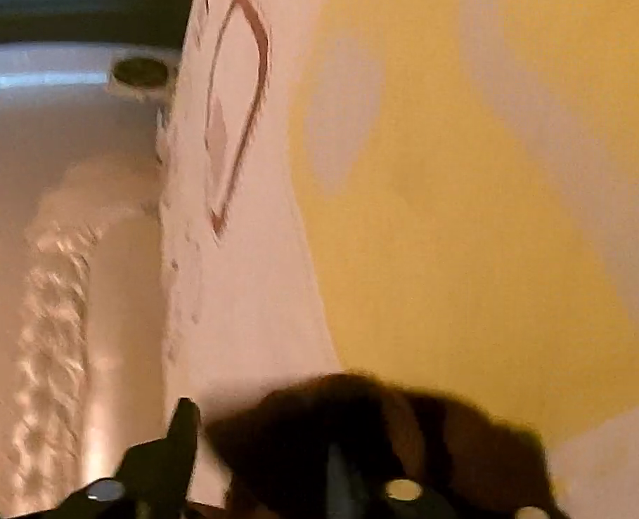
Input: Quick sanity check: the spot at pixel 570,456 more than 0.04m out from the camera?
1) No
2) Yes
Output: 2) Yes
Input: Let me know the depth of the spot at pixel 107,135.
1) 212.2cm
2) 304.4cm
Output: 1) 212.2cm
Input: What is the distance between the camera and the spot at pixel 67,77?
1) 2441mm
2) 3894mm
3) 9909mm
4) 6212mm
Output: 1) 2441mm
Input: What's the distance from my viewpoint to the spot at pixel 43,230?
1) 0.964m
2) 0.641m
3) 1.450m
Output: 3) 1.450m
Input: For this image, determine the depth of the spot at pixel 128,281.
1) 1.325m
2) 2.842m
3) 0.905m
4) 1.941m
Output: 1) 1.325m
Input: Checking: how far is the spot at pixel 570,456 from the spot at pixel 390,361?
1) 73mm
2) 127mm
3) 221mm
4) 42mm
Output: 1) 73mm
